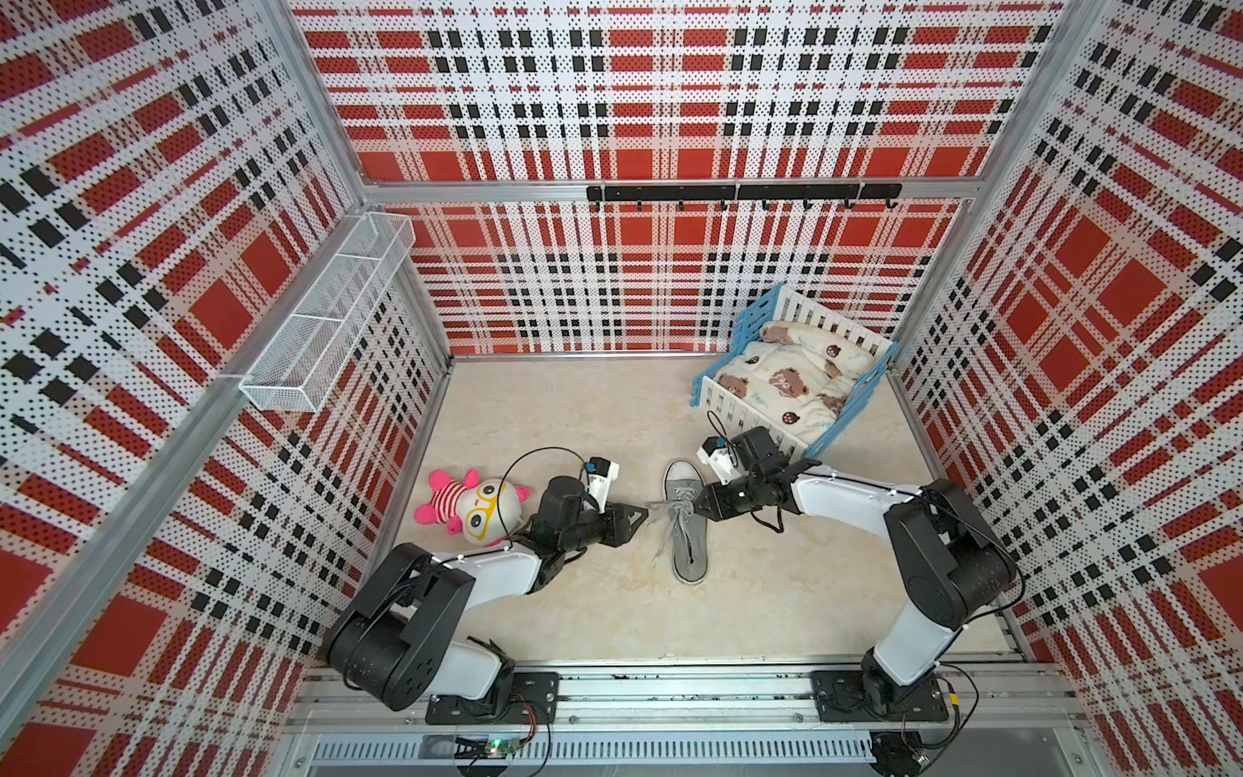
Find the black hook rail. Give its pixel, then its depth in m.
(638, 192), 0.899 m
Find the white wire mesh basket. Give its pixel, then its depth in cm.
(296, 371), 69.8 cm
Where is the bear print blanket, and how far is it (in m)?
(806, 381), 1.039 m
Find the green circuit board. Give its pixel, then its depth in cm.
(464, 747), 73.6 cm
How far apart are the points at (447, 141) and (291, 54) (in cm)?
23.4
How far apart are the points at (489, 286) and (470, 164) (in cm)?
30.1
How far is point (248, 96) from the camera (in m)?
0.675
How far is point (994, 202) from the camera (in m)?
0.914
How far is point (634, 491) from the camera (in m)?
0.988
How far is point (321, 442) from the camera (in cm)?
82.2
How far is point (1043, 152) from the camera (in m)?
0.803
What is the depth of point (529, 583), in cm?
64.0
